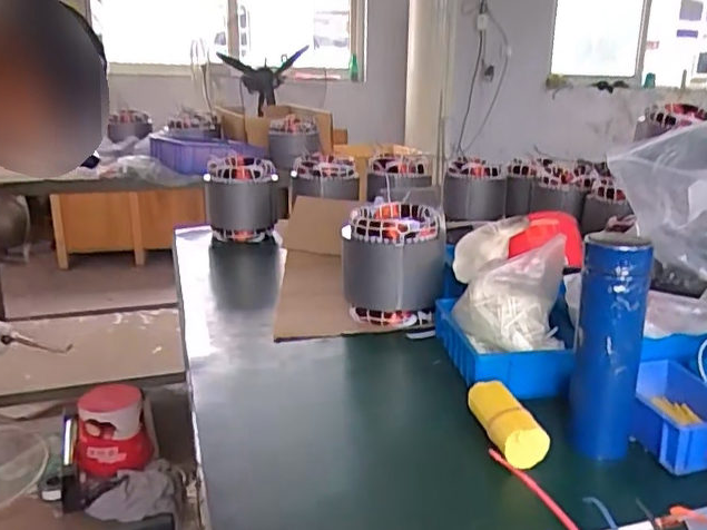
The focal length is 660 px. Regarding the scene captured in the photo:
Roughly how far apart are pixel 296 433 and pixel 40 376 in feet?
5.370

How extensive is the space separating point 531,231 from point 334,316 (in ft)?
1.066

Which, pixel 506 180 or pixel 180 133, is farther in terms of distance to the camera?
pixel 180 133

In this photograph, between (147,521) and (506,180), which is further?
(506,180)

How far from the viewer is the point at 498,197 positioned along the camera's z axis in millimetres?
1684

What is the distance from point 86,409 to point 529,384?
874 millimetres

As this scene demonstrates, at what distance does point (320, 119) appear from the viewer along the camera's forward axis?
6.740 ft

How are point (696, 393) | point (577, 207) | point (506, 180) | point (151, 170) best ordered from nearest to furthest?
point (696, 393), point (577, 207), point (506, 180), point (151, 170)

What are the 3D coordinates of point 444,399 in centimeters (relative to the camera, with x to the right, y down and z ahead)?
(10.3, 15.1, 74.0)

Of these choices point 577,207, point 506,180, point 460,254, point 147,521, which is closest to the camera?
point 460,254

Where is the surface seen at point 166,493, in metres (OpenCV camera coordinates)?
(-0.334, 0.409, 1.206)

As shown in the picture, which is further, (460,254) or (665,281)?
(460,254)

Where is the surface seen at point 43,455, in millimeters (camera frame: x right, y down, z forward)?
(-618, 383, 1366)

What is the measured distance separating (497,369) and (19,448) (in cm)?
112.7

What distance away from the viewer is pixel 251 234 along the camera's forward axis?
1472mm

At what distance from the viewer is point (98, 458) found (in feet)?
4.207

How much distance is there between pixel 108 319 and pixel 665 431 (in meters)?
2.418

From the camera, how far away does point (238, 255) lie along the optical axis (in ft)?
4.848

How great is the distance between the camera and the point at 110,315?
2.679 m

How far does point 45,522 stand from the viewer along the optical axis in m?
1.177

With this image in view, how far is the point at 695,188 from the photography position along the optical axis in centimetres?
90.4

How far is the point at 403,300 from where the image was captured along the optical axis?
105.1 cm

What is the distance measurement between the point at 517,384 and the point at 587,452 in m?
0.120
